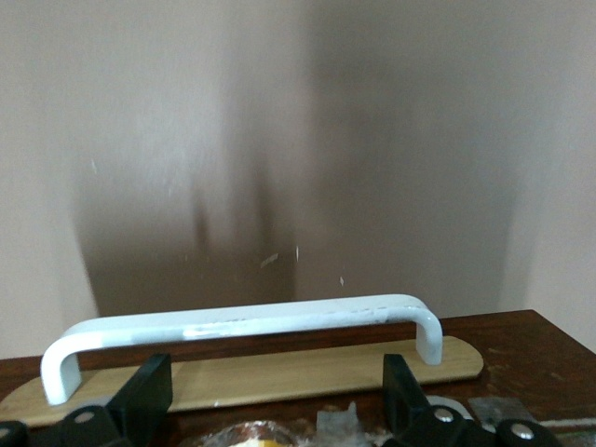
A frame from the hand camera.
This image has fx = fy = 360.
For alignment with the handle at x=244, y=321, is a left correction of the hand required? Return a boolean.

true

Camera-to-handle at x=244, y=321 range, in meters? No need to be exact.

0.15

